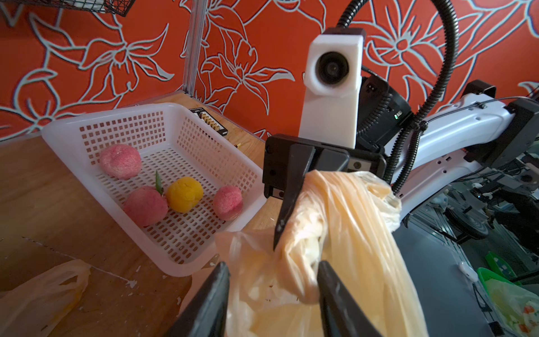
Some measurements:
What is the two-direction offset between the gripper axis and the bag at pixel (x=343, y=221)?
Answer:
3.7 cm right, 1.8 cm up
If we only count the gripper's forward direction, how far is the bag at pixel (x=343, y=221) from the fingertips?
Answer:
roughly 1.3 cm
Where does the yellow fruit at pixel (x=184, y=193) sit laterally compared with the fingertips?
Answer:
17.4 cm left
how far do I still have to push forward to be even with the yellow fruit at pixel (x=184, y=193)
Answer:
roughly 24.5 cm
